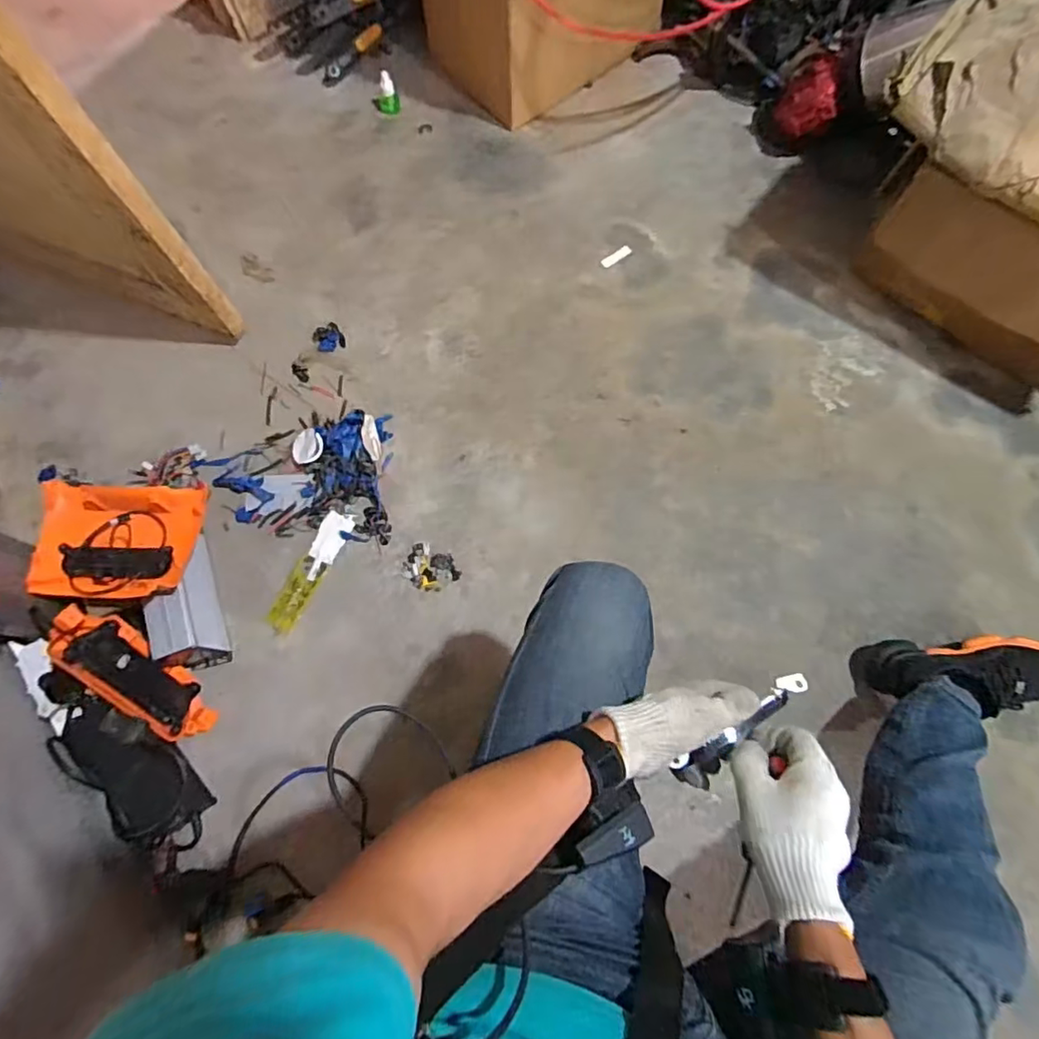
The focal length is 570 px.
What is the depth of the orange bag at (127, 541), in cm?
88.5
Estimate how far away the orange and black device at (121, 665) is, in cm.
86.2
